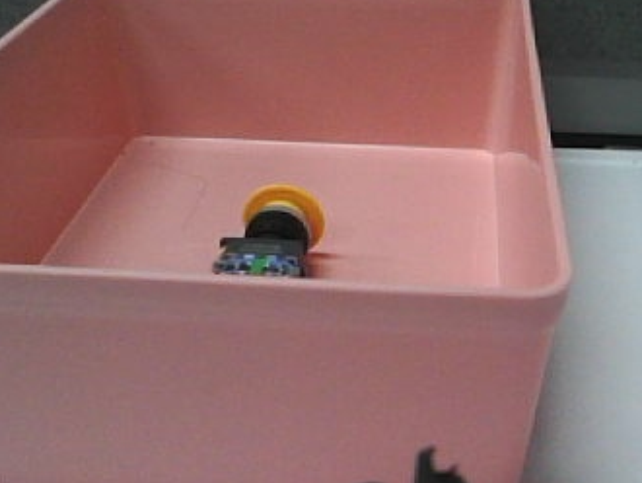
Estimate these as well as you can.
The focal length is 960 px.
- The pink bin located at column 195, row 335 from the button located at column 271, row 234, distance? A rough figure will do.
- 0.15m.
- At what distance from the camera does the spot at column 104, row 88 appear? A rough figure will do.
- 0.55m.
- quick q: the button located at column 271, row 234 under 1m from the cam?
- Yes.
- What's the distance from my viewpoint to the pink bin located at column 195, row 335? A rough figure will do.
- 0.28m.
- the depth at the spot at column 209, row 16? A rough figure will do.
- 0.55m.
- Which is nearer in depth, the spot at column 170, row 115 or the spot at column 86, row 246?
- The spot at column 86, row 246.
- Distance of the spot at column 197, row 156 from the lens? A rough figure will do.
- 0.57m.
